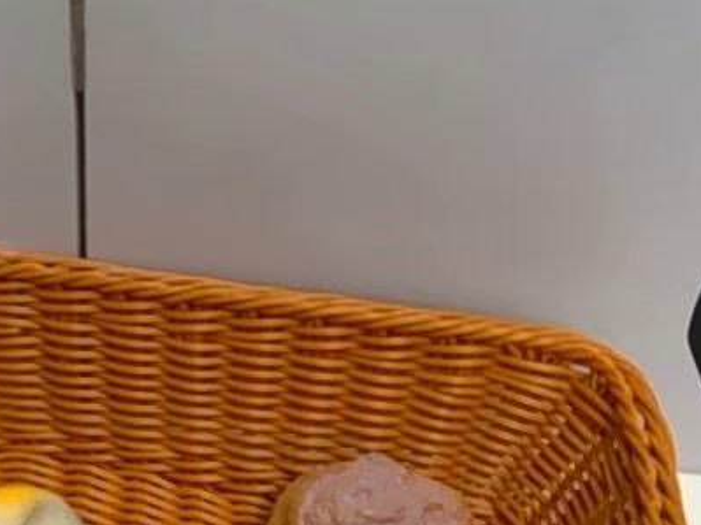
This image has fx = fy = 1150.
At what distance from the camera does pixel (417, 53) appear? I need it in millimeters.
It's roughly 391 mm from the lens.
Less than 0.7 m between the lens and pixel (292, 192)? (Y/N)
Y.
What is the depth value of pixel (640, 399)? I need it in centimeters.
Close to 41.2 cm.
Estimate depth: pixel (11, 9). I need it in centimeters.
The depth is 37.4 cm.
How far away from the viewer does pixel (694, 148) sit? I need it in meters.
Roughly 0.417 m.
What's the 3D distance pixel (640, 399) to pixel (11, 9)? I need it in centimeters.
It's about 25.1 cm.
